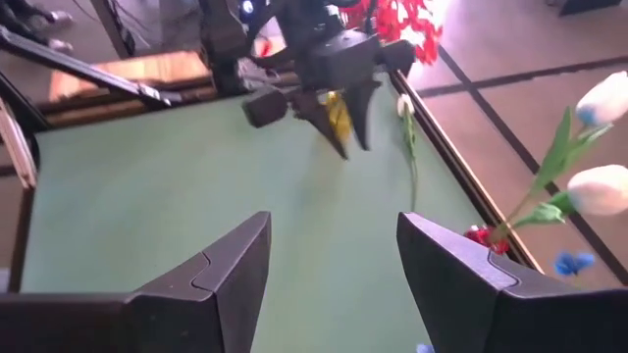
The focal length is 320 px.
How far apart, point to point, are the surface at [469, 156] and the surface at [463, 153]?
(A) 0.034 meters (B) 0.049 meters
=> A
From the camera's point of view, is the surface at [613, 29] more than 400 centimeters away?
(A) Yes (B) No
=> B
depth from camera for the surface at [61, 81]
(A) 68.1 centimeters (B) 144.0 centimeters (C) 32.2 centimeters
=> A
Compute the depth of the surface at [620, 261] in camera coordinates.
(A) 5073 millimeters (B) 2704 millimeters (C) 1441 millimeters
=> C
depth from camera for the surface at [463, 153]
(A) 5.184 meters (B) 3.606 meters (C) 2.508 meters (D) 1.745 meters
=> D
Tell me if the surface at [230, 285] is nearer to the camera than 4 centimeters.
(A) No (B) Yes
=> A
